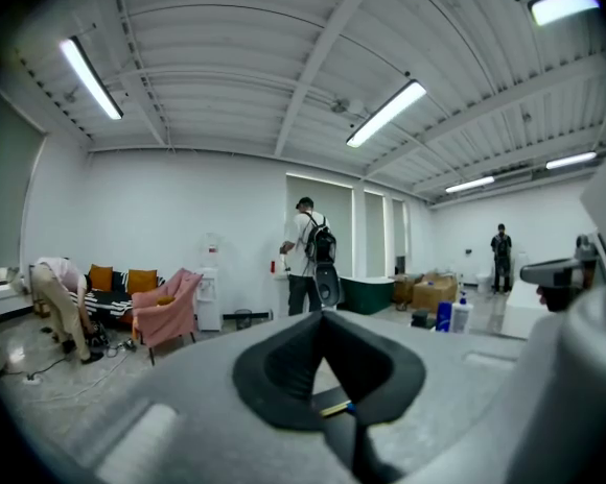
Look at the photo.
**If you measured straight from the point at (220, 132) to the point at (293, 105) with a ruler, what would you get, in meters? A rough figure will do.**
About 1.27 m apart.

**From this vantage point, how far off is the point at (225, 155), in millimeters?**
Maybe 2271 mm.

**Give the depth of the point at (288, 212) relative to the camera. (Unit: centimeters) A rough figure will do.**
269 cm, roughly.

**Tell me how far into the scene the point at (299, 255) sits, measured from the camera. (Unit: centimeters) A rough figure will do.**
Roughly 164 cm.

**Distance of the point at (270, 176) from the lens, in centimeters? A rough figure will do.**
It's roughly 253 cm from the lens.

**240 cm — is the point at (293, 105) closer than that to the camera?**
yes

